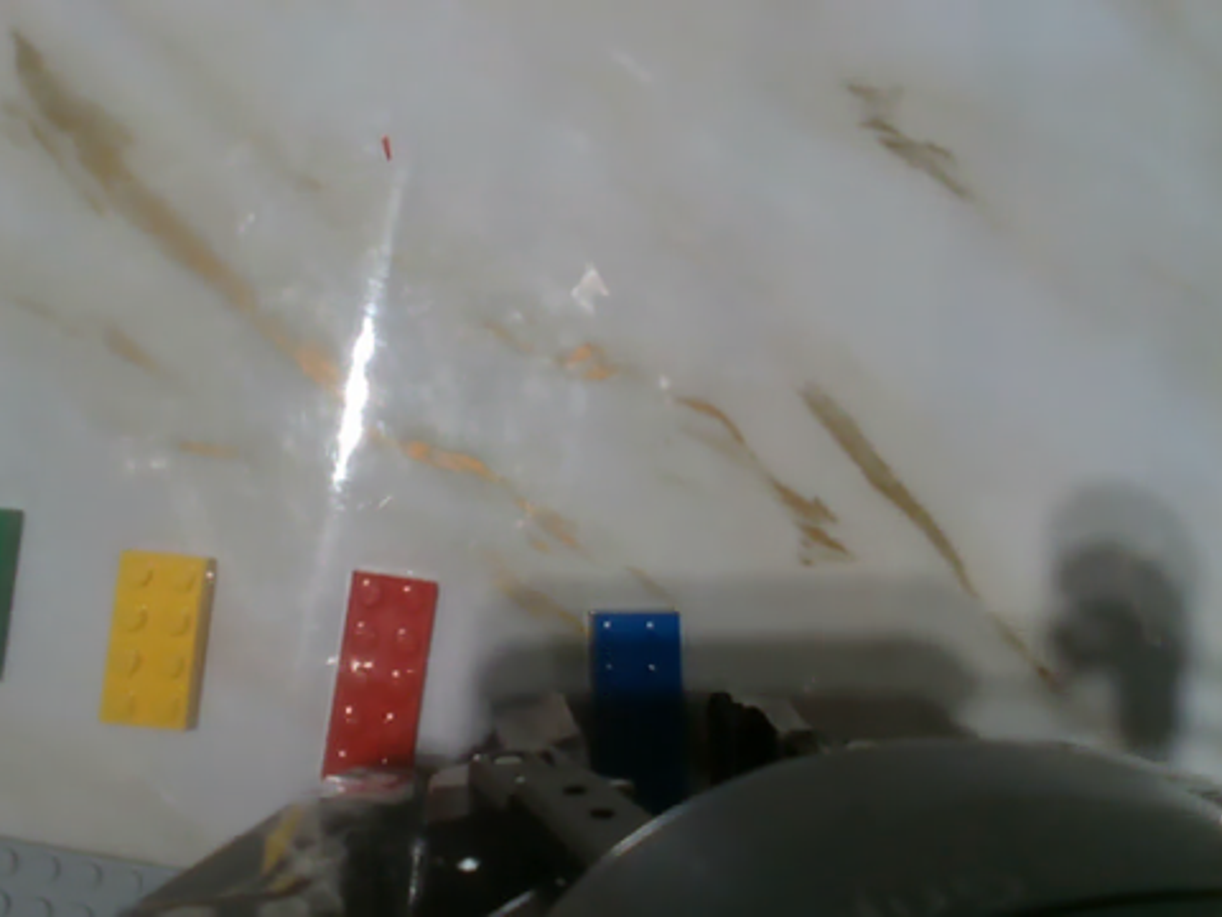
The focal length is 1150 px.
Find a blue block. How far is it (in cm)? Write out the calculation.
Position in the image: (640, 709)
Edges: (594, 711), (683, 711)
Span in pixels = 683 - 594 = 89 px
Real span ≈ 1.7 cm
Depth = focal length * real span / span in pixels = 1150 * 1.7 / 89 = 22.0 cm
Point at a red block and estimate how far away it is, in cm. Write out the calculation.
Position in the image: (390, 602)
Edges: (367, 766), (394, 577)
Span in pixels = sqrt((394 - 367)^2 + (766 - 577)^2) = 191 px
Real span ≈ 3.6 cm
Depth = focal length * real span / span in pixels = 1150 * 3.6 / 191 = 21.7 cm
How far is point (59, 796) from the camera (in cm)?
22.1
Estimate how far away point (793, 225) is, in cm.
22.8
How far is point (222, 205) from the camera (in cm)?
22.9
